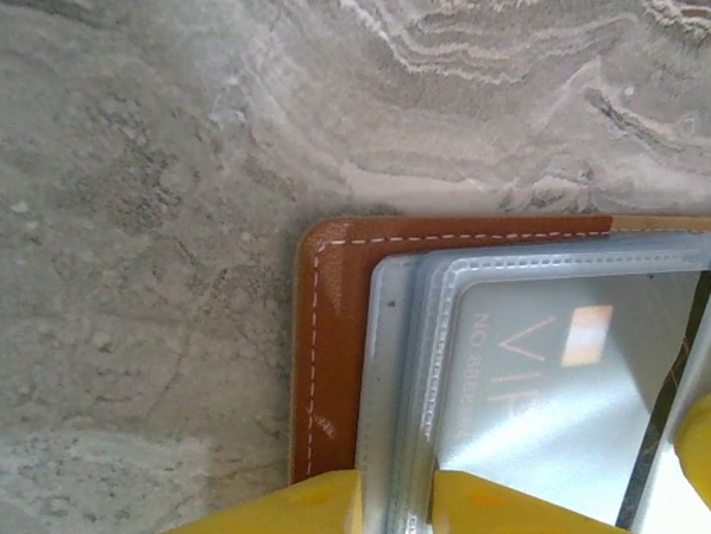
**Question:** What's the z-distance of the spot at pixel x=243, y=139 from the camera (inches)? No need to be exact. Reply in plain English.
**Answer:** Measured from the camera, the spot at pixel x=243, y=139 is 3in away.

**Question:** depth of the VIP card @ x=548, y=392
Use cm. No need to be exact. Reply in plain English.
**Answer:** The range from the camera to the VIP card @ x=548, y=392 is 10cm.

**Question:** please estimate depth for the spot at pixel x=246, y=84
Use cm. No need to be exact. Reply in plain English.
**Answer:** The camera is separated from the spot at pixel x=246, y=84 by 7cm.

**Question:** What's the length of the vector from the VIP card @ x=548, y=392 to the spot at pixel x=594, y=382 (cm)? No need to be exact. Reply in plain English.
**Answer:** The real-world distance between the VIP card @ x=548, y=392 and the spot at pixel x=594, y=382 is approximately 1cm.

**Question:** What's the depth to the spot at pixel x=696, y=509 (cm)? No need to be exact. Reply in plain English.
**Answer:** The camera is separated from the spot at pixel x=696, y=509 by 13cm.

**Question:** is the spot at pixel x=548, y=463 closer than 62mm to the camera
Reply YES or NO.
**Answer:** NO.

